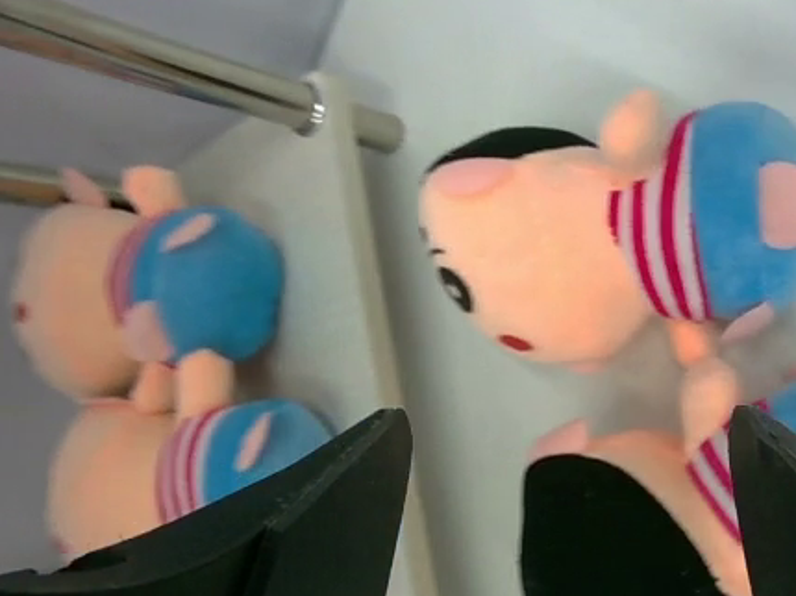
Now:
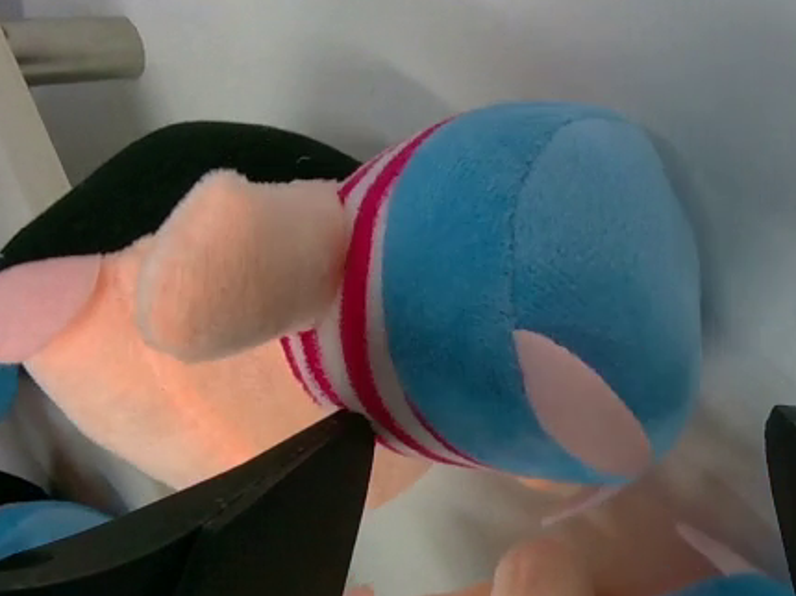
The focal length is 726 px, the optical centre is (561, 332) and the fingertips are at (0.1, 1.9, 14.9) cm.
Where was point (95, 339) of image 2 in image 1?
[510, 192]
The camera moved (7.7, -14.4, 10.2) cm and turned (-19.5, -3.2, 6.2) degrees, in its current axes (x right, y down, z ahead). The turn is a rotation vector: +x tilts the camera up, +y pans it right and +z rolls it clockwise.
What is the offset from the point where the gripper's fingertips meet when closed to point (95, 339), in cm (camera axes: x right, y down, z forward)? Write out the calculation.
Match in image 1: (510, 192)
Lens distortion: small
Corrected for the turn = (510, 192) rotated by (19.5, 3.2, -6.2) degrees = (515, -87)
Disparity in y = -87 - 339 = -426 px
Pixels from centre = -87 - 332 = -419 px
Depth = (focal length * move down - pixels from centre * move ahead) / disparity = (726 * (-14.4) - (-419) * 10.2) / (-426) = (-10454.4 - (-4273.8)) / (-426) = -6180.6 / (-426) = 14.5 cm
Right of the camera = (x - centre x) * depth / focal length = (95 - 561) * 14.5 / 726 = -9.3 cm
Down from the camera = (y - centre y) * depth / focal length = (339 - 332) * 14.5 / 726 = 0.1 cm
From the fingertips = (right, down, depth) - fingertips = (-9.3, 0.1, 14.5) - (0.1, 1.9, 14.9) = (-9.4, -1.8, -0.4) cm
If I closed now, would that point be between the fingertips? no
